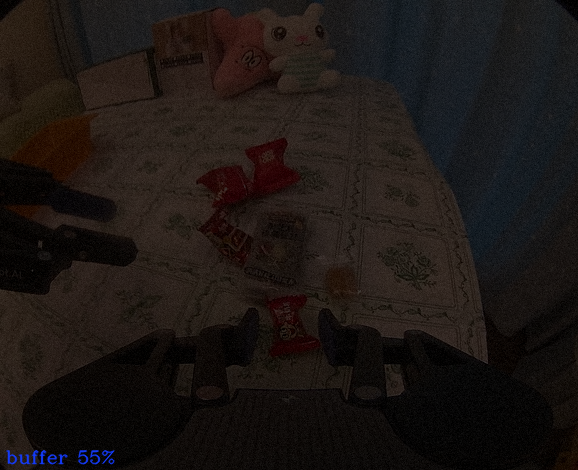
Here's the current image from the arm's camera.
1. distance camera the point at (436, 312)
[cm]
18
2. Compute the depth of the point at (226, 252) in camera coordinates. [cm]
20
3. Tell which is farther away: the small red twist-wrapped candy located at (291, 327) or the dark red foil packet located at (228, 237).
dark red foil packet
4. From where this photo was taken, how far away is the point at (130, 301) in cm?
19
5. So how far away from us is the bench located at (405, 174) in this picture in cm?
28
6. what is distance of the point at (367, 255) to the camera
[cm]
21
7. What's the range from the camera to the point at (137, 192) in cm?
27
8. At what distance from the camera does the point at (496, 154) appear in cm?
51
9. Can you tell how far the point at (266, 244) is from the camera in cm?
20
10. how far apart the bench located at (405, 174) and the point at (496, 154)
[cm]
50
